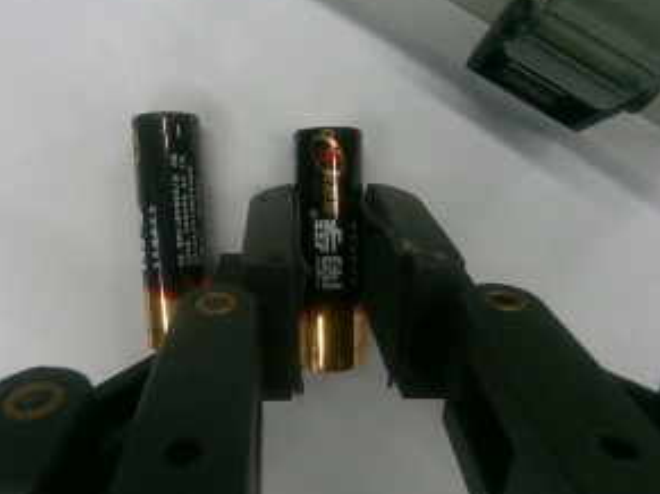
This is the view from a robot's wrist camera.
I'd like to know which is nearer the camera: point (481, 26) or point (554, 354). Reply in plain English.
Answer:
Going with point (554, 354).
distance from camera to point (463, 118)? Reply in plain English.
Answer:
The camera is 10.8 cm from point (463, 118).
Distance of point (80, 132) from the lens? Reply in plain English.
Answer:
Close to 10.9 cm.
